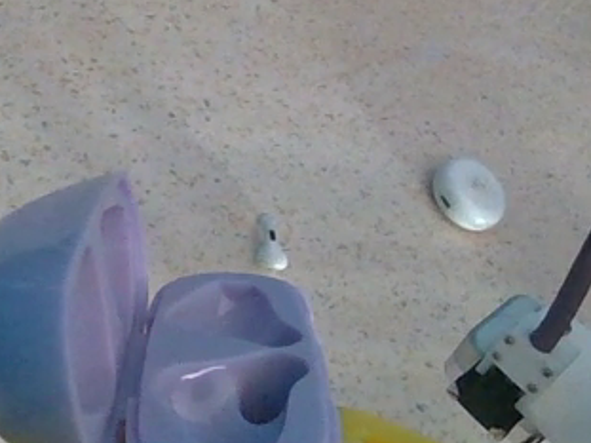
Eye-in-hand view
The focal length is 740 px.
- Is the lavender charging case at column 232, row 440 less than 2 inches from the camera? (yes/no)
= no
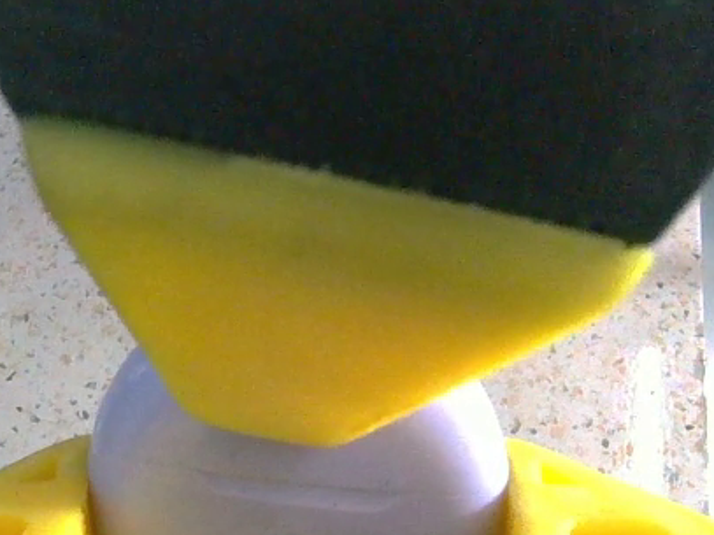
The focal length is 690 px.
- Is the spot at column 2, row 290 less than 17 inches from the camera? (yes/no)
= yes
